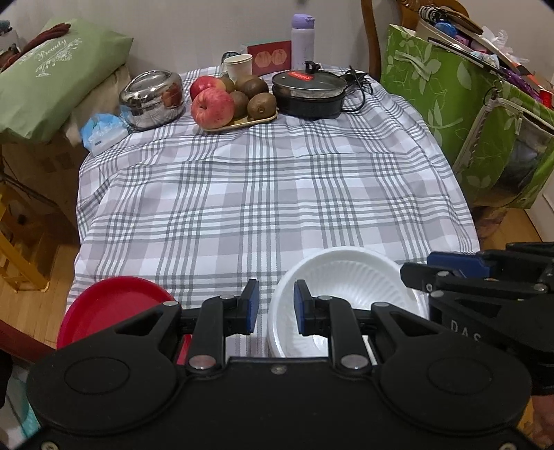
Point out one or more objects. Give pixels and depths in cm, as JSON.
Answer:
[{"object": "black electric pan", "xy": [307, 93], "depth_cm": 45.0}, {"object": "red plate", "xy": [110, 307], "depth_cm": 25.4}, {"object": "checked tablecloth", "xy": [260, 193], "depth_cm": 36.7}, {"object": "steel pot", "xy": [152, 97], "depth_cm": 45.2}, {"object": "paper cup", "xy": [238, 68], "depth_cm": 56.3}, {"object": "green bag", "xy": [467, 114], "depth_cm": 36.6}]

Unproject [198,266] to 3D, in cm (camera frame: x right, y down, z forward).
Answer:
(-9.8, 4.9, 30.1)

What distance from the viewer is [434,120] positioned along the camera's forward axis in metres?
0.429

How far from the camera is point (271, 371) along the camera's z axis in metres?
0.058

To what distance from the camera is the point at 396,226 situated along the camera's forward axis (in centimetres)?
32.5

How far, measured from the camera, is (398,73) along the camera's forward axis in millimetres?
550

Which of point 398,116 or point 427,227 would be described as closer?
point 427,227

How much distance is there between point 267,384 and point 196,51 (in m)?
0.950

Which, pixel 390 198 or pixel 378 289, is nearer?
pixel 378 289

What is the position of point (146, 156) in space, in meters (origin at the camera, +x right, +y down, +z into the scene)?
(-0.247, -0.128, 0.420)

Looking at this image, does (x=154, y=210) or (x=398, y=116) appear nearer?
(x=154, y=210)

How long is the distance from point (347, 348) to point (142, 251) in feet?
1.055

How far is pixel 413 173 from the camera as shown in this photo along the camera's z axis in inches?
15.08

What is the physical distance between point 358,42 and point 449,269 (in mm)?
909

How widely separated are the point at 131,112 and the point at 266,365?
580mm

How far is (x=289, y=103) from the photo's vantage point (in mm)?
478

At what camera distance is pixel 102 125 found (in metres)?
0.432

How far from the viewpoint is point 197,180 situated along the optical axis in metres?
0.389
